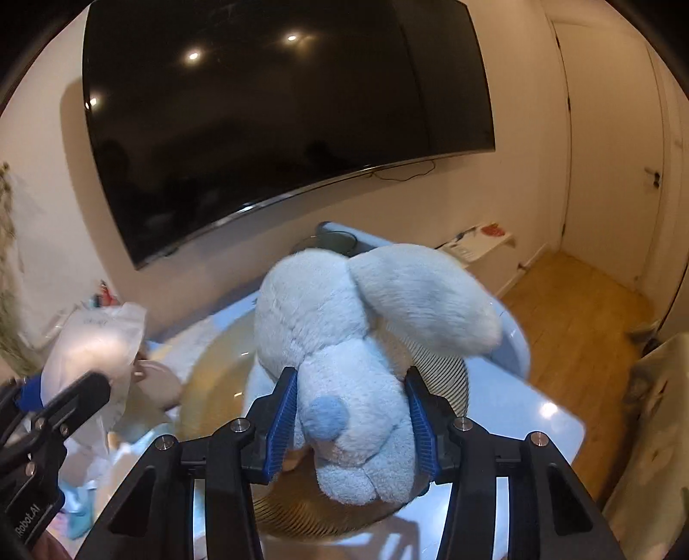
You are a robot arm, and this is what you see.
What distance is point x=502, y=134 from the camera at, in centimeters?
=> 76.6 centimeters
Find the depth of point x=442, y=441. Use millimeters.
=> 70 millimeters
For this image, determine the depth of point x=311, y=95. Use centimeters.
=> 32.7 centimeters
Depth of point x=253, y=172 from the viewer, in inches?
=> 13.6 inches
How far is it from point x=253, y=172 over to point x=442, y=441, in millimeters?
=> 404 millimeters
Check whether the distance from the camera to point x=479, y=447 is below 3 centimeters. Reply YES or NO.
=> NO
